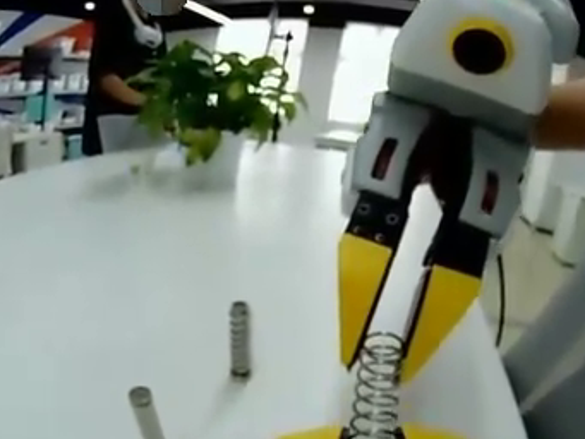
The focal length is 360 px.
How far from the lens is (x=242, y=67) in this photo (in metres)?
0.73

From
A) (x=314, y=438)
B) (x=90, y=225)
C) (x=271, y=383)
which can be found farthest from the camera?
(x=90, y=225)

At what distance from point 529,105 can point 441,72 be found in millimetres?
43

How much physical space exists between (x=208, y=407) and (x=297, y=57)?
5.01 meters

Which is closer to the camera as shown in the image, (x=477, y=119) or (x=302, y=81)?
(x=477, y=119)

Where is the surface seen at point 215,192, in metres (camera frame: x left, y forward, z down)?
(0.166, 0.765, -0.058)

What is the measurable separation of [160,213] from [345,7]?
4763mm

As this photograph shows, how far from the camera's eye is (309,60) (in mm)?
4656

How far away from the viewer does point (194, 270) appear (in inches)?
15.97

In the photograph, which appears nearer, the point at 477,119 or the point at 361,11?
the point at 477,119

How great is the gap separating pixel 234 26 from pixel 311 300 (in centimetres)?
550.2

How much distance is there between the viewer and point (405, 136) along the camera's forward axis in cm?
16.1

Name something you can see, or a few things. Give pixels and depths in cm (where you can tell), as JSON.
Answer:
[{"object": "spring", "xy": [376, 400]}, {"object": "bare upright pin", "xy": [148, 429], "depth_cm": 14.5}, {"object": "potted plant", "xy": [215, 96], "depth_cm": 73.0}, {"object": "ribbed-looking pin", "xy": [242, 340], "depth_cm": 23.2}]

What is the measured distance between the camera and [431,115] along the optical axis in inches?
6.46

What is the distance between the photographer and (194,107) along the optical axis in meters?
0.73

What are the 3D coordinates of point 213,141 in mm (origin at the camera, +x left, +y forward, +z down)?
(167, 731, -160)

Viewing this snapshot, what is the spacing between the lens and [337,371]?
9.95 inches

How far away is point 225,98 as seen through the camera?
723 millimetres
